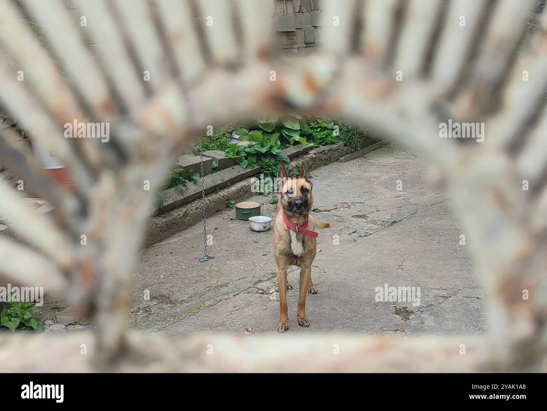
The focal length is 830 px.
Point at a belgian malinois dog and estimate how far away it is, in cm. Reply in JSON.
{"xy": [295, 241], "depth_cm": 446.9}
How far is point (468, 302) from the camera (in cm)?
469.8
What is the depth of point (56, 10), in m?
2.350
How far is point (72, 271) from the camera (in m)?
2.390
